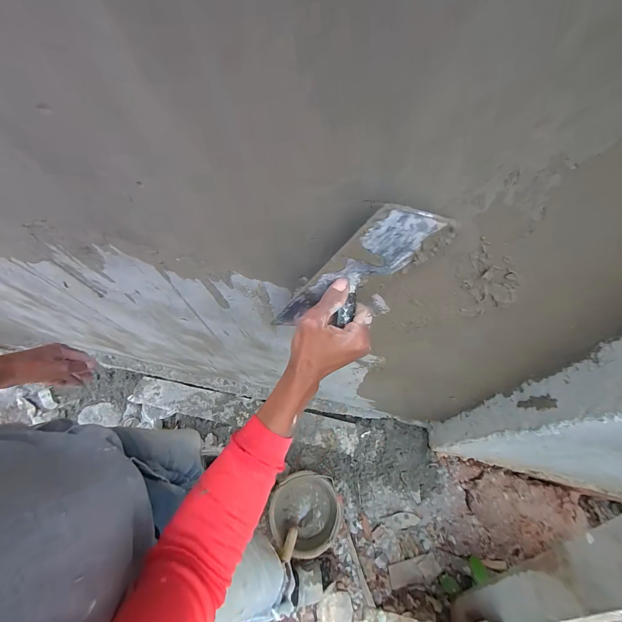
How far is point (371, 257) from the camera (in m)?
0.332
